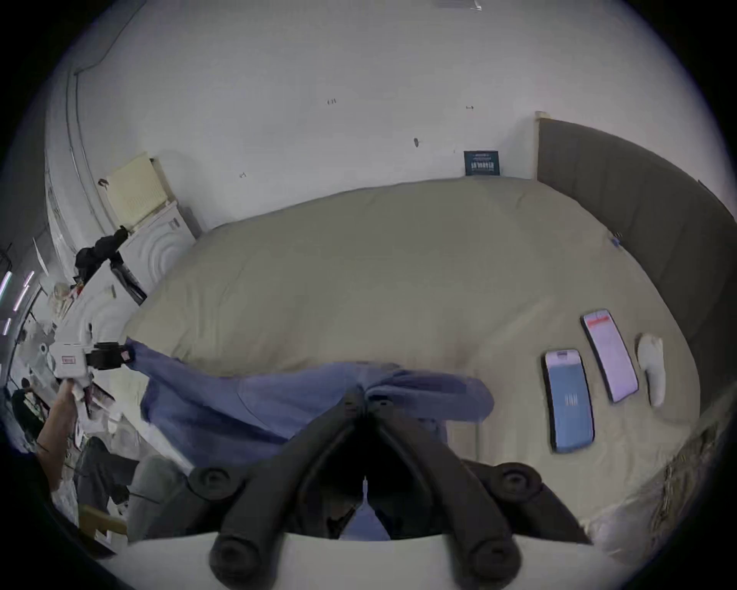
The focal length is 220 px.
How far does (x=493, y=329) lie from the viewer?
30.3 cm

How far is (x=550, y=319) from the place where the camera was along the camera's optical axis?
0.918 ft

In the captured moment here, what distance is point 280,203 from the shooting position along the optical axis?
1.13 metres

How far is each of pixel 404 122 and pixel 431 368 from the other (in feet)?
3.31

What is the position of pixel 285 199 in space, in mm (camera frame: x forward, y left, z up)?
(1109, 474, 549)

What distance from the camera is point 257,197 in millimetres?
1117

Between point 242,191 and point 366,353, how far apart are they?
1305 millimetres

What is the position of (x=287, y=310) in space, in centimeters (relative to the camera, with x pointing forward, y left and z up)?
(43.7, 17.0, -3.2)

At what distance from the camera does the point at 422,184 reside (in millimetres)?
873

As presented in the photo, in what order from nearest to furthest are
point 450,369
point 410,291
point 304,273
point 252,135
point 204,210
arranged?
1. point 450,369
2. point 410,291
3. point 304,273
4. point 252,135
5. point 204,210

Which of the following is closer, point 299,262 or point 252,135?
point 299,262

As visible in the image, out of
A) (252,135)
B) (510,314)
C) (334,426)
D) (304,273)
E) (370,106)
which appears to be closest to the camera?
(334,426)

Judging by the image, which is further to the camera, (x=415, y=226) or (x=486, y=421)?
(x=415, y=226)

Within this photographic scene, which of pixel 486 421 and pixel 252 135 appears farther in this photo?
pixel 252 135

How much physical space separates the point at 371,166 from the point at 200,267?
0.92 m

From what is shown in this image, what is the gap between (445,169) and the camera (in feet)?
2.94

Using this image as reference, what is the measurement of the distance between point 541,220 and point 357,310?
554mm

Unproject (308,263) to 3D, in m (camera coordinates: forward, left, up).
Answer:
(0.553, 0.158, 0.083)

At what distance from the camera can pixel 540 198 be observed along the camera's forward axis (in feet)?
1.80

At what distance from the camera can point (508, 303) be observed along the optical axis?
326 millimetres

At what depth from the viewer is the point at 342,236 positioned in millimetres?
626

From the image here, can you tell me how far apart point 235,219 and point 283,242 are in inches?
34.45

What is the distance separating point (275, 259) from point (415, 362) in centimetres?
52.3
